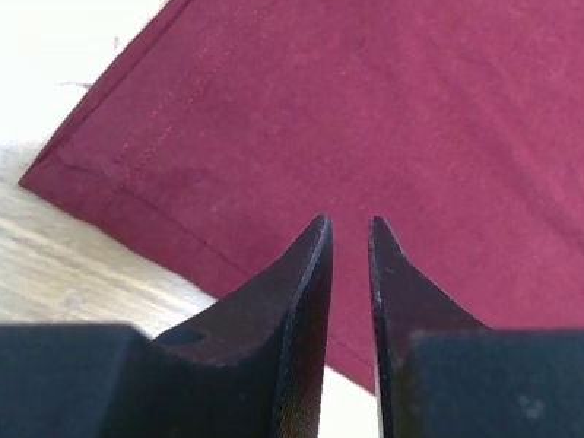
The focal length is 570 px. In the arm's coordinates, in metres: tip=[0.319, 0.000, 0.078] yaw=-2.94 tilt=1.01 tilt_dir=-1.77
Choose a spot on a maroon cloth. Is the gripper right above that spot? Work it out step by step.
Maroon cloth: at (524, 29)
Going straight down, the gripper lands at: (260, 213)
Error right in the picture: about 0.129 m
Error up in the picture: about 0.081 m
Picture right, in the arm's axes = (cos(yaw), sin(yaw)) = (cos(-2.94), sin(-2.94)) = (-0.980, -0.200)
Picture up, in the arm's axes = (-sin(yaw), cos(yaw)) = (0.200, -0.980)
Move = error right * picture right + error up * picture up = 0.129 * (-0.980, -0.200) + 0.081 * (0.200, -0.980) = (-0.110, -0.105) m
Goal = tip + move = (0.319, 0.000) + (-0.110, -0.105) = (0.209, -0.105) m
Distance to move = sqrt((-0.110)^2 + (-0.105)^2) = 0.152 m
Lined up (within 0.02 m)? 0.152 >= 0.02, so no
